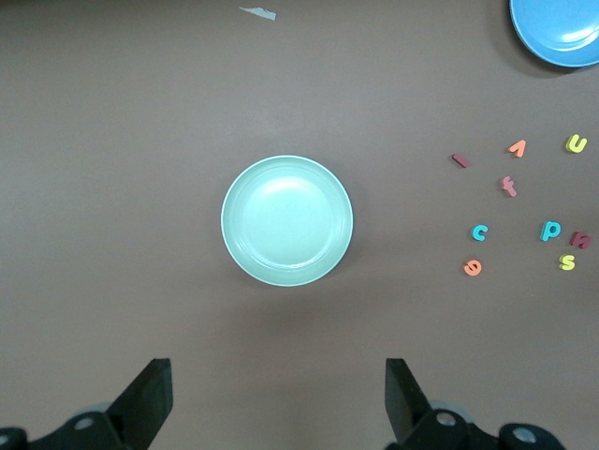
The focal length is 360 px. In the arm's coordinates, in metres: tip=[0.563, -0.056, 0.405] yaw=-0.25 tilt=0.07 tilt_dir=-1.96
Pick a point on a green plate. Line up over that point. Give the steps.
Green plate: pixel (285, 217)
Going straight down, the gripper lands at: (298, 228)
Error right in the image ≈ -0.019 m
Error up in the image ≈ 0.016 m
Image right, in the arm's axes = (cos(yaw), sin(yaw)) = (cos(-0.25), sin(-0.25)) = (0.969, -0.247)
Image up, in the arm's axes = (-sin(yaw), cos(yaw)) = (0.247, 0.969)
Move = error right × image right + error up × image up = -0.019 × (0.969, -0.247) + 0.016 × (0.247, 0.969) = (-0.014, 0.020) m
Goal = tip + move = (0.563, -0.056) + (-0.014, 0.020) = (0.549, -0.036) m
Distance to move = √((-0.014)² + 0.020²) = 0.024 m
Lined up before moving (within 0.02 m)? 0.024 ≥ 0.02, so no
